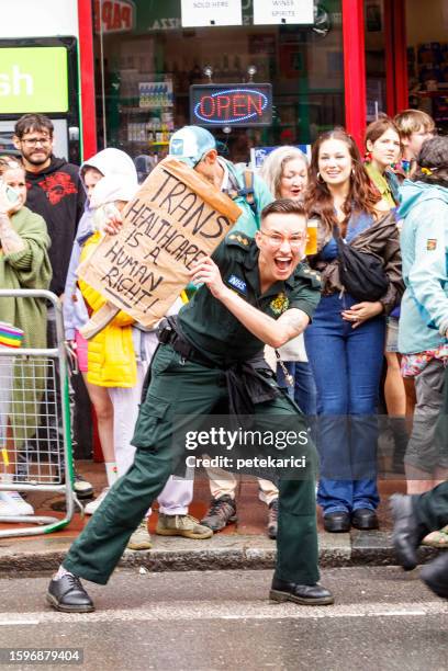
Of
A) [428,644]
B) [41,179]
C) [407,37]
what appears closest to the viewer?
[428,644]

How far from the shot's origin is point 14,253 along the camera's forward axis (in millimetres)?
11480

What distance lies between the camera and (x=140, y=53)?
13.7 m

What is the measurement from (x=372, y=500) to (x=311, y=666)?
10.5ft

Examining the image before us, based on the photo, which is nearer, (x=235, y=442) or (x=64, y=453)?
(x=235, y=442)

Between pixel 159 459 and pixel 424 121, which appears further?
pixel 424 121

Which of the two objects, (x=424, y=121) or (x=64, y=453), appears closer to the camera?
(x=64, y=453)

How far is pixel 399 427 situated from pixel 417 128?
2.18 m

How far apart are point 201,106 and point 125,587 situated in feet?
14.8

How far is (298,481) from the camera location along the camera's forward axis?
29.5 ft

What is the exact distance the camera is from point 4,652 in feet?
27.2

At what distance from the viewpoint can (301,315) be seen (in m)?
8.91

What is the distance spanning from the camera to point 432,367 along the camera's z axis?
10368 millimetres

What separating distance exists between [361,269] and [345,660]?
126 inches

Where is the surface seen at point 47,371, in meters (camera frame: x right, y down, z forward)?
(-0.93, 0.19, 11.24)

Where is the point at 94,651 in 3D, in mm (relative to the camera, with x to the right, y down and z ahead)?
(-508, 1248, 8349)

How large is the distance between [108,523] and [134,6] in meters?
5.54

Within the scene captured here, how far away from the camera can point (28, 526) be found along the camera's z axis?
11372 millimetres

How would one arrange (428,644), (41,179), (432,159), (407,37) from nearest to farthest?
(428,644) → (432,159) → (41,179) → (407,37)

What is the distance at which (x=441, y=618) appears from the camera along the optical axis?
893 cm

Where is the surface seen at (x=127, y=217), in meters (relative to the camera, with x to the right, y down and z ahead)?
(-0.41, -0.50, 9.06)

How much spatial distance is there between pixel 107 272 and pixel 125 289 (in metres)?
0.11

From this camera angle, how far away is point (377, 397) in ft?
36.6
